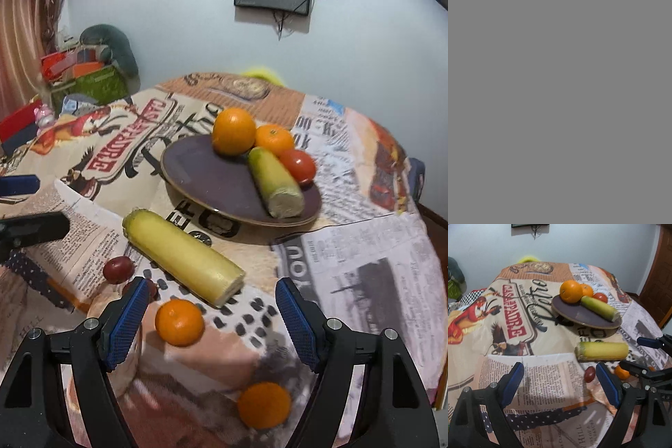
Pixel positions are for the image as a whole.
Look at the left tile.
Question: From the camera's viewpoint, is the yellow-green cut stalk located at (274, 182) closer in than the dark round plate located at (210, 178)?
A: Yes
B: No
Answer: A: Yes

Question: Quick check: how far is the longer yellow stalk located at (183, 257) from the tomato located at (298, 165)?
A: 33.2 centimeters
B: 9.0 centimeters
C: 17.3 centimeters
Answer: C: 17.3 centimeters

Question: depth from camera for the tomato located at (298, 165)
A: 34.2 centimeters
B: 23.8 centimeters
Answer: B: 23.8 centimeters

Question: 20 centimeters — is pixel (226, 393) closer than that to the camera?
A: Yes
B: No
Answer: A: Yes

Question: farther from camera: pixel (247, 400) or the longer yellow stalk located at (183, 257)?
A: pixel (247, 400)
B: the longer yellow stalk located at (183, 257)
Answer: B: the longer yellow stalk located at (183, 257)

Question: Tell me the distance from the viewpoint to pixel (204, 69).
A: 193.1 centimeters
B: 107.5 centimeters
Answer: B: 107.5 centimeters

